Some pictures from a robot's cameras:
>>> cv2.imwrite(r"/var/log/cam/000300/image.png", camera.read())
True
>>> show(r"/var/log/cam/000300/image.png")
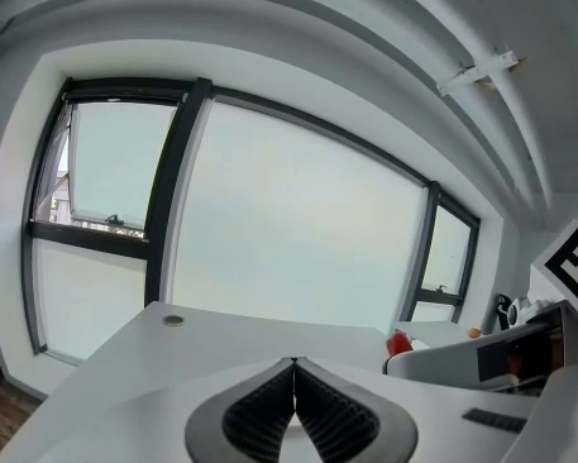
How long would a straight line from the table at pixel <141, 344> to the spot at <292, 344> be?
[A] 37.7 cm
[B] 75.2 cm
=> [A] 37.7 cm
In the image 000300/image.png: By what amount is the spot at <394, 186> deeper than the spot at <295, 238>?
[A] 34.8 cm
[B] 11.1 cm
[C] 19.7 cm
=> [C] 19.7 cm
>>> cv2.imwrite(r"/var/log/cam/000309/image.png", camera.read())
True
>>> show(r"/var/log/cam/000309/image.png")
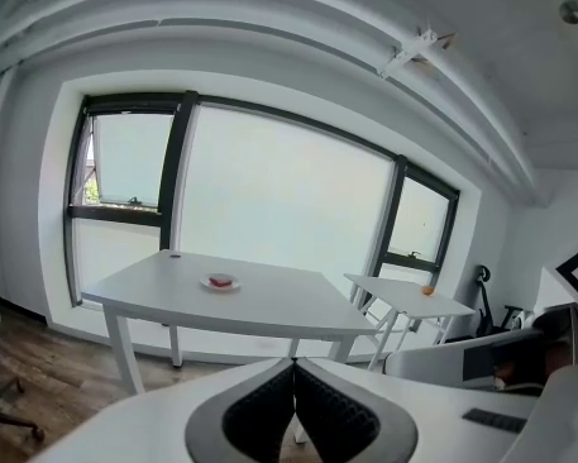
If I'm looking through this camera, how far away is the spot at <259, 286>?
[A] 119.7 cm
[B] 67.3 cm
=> [B] 67.3 cm
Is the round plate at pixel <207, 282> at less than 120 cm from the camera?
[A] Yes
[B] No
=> [A] Yes
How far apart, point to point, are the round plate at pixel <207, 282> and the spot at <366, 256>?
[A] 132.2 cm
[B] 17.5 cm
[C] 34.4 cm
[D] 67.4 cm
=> [A] 132.2 cm
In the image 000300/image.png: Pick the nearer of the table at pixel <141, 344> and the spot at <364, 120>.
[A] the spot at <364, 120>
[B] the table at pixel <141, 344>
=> [B] the table at pixel <141, 344>
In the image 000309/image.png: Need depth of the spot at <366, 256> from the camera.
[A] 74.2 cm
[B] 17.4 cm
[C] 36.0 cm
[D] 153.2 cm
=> [D] 153.2 cm
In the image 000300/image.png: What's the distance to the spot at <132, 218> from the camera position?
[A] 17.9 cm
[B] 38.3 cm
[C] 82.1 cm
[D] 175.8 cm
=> [C] 82.1 cm
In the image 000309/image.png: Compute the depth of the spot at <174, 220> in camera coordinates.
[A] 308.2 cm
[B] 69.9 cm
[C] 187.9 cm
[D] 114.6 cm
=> [D] 114.6 cm
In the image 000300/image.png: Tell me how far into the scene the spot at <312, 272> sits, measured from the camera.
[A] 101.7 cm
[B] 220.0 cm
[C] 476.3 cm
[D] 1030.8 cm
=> [A] 101.7 cm
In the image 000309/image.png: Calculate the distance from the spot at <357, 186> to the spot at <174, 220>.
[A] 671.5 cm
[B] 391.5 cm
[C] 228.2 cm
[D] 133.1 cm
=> [D] 133.1 cm
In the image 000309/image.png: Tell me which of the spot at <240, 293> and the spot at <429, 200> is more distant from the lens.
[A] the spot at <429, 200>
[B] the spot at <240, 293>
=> [A] the spot at <429, 200>
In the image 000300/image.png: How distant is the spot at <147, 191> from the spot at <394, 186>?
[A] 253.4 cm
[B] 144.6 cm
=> [B] 144.6 cm
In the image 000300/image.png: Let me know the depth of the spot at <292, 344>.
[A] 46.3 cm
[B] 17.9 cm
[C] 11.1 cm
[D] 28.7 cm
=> [A] 46.3 cm
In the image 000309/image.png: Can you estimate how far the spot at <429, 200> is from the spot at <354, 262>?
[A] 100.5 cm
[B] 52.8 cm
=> [A] 100.5 cm
